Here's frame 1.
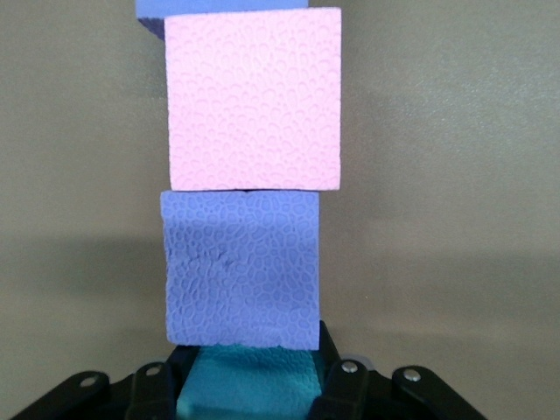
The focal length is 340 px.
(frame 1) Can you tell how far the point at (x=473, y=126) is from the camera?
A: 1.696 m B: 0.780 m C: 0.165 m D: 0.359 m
C
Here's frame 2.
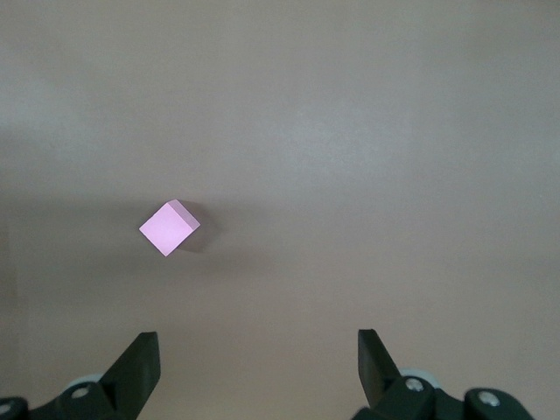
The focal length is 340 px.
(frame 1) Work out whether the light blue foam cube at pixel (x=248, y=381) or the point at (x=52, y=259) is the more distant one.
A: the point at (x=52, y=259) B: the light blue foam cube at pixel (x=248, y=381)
A
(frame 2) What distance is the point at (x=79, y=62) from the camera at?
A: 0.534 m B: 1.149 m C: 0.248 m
A
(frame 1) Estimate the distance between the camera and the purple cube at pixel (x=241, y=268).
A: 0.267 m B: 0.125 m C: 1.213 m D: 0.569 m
B
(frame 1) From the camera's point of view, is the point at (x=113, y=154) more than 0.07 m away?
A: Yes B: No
A
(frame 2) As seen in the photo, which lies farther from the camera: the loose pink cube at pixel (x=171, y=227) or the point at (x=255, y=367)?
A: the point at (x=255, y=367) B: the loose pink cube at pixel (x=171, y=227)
A
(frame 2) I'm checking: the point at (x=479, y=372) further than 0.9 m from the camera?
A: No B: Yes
A
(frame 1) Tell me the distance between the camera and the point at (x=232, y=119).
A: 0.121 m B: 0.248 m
A
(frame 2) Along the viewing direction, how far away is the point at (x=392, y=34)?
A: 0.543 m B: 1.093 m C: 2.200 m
A
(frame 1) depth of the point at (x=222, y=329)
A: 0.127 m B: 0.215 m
A
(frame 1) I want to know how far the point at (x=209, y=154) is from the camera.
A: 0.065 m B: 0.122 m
B
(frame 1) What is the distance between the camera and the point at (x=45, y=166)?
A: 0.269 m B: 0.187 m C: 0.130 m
B
